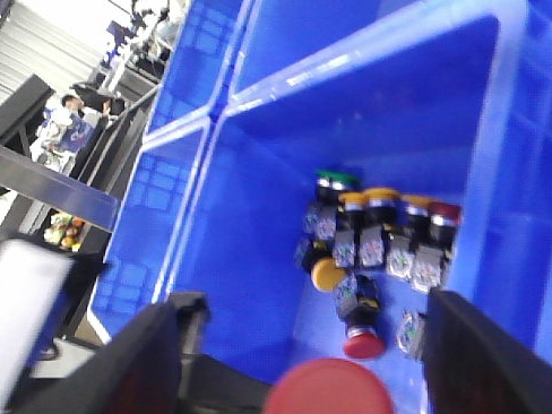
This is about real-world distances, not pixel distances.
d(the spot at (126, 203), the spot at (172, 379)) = 36.4 in.
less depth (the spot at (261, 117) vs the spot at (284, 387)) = The spot at (284, 387).
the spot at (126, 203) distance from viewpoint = 39.4 in.
